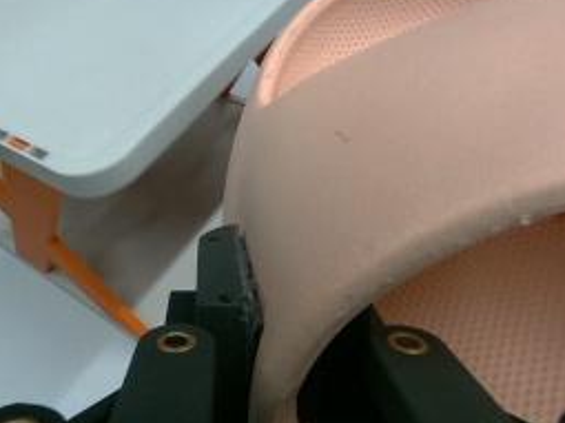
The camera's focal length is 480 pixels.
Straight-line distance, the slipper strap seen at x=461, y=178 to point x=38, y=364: 32 centimeters.
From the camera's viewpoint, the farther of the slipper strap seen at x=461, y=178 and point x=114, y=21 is point x=114, y=21.
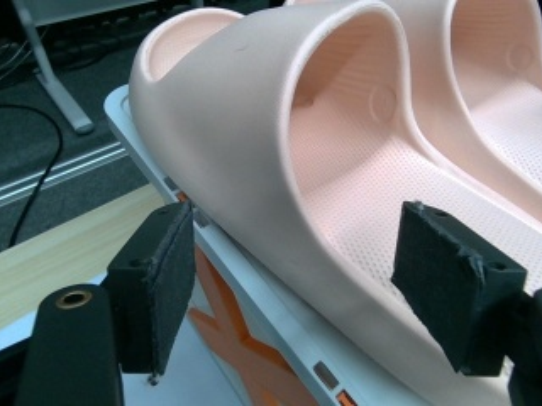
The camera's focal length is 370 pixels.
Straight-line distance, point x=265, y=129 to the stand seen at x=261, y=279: 6 centimeters.
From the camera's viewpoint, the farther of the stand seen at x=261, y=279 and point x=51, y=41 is point x=51, y=41.
